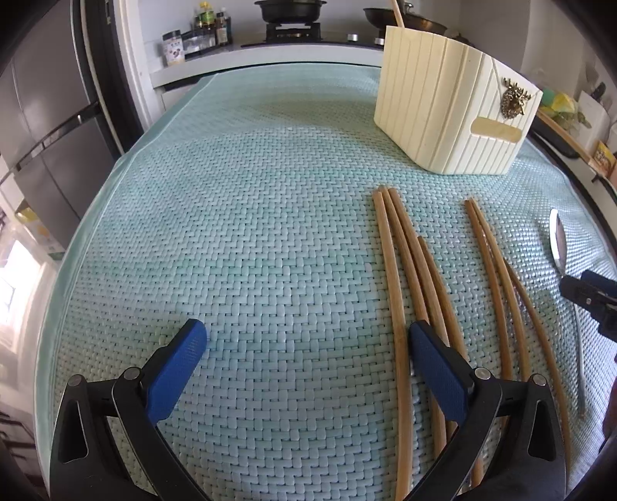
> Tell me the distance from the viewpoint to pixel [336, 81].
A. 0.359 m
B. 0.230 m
A. 0.359 m
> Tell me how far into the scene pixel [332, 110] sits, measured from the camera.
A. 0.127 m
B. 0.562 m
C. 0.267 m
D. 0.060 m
C. 0.267 m
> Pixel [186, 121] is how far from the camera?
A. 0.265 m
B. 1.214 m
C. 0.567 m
A. 0.265 m
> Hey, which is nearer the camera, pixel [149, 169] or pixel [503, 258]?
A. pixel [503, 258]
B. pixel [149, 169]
A. pixel [503, 258]
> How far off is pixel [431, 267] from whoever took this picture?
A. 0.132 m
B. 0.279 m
A. 0.132 m
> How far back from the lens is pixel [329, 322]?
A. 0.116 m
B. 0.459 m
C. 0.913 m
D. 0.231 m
A. 0.116 m
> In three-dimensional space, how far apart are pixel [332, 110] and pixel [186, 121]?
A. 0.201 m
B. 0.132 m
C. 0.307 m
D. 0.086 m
A. 0.201 m
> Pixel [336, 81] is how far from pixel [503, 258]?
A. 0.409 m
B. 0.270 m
A. 0.409 m
